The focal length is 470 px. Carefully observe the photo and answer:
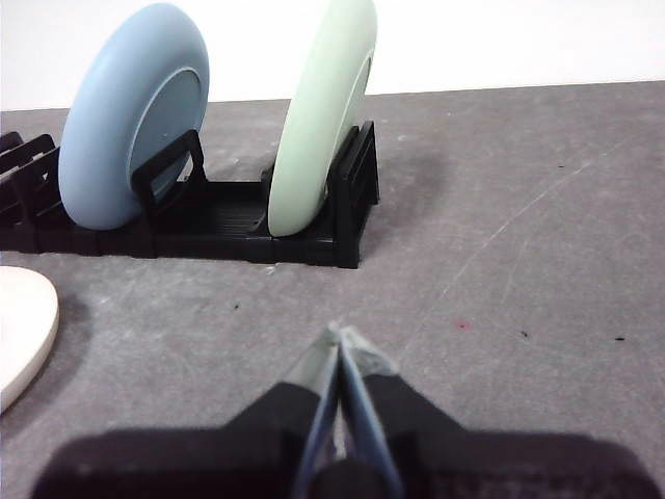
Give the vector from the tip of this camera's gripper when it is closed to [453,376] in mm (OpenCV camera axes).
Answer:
(65, 48, 135)

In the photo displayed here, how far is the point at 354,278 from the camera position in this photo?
35.7 centimetres

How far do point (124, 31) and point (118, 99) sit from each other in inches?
1.77

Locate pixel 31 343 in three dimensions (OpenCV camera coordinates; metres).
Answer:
(-0.200, 0.062, 0.304)

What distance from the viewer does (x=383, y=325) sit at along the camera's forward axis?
30.9 cm

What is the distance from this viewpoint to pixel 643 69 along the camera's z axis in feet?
2.162

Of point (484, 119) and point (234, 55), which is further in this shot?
point (234, 55)

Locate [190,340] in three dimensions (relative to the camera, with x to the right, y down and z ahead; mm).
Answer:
(-102, 62, 318)

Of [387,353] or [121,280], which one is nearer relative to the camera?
[387,353]

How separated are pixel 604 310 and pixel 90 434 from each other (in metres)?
0.315

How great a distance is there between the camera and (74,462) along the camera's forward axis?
0.172 feet

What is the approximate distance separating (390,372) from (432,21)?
69.8 centimetres

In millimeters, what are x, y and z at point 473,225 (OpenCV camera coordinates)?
(113, -20, 400)

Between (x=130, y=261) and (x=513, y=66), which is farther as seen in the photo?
(x=513, y=66)

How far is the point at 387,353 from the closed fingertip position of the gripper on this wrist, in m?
0.162

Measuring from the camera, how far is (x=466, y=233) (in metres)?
0.391

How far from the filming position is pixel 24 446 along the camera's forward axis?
25.9cm

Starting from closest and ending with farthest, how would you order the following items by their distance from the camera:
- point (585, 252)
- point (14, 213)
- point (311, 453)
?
1. point (311, 453)
2. point (585, 252)
3. point (14, 213)

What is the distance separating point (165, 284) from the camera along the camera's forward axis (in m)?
0.377

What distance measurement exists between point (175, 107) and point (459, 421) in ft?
1.073

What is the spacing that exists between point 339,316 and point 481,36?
54.7cm

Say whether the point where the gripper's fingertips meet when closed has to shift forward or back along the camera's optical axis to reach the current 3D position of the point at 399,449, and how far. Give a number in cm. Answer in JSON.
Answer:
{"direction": "back", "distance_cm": 6.7}

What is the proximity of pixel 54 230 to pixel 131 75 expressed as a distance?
18.7 centimetres

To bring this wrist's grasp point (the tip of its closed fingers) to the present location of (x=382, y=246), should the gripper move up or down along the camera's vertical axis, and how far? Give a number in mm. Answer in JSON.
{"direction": "up", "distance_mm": 27}

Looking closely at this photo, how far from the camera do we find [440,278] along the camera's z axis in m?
0.345

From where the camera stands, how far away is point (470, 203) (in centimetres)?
43.2

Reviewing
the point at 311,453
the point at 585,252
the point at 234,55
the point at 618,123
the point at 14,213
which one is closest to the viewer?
the point at 311,453
